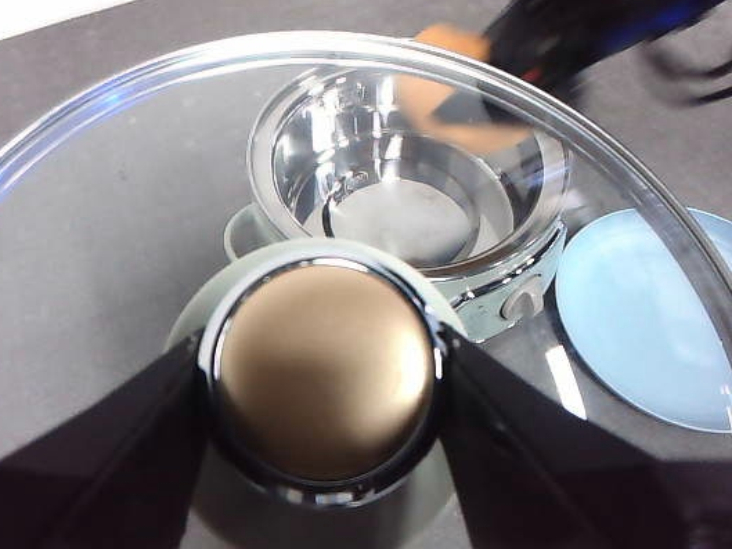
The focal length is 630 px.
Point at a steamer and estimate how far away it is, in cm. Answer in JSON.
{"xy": [410, 181], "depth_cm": 54.1}
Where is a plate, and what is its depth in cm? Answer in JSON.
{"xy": [645, 315], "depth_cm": 51.6}
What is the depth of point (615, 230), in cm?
56.3
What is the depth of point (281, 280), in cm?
10.9
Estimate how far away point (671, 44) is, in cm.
71.8
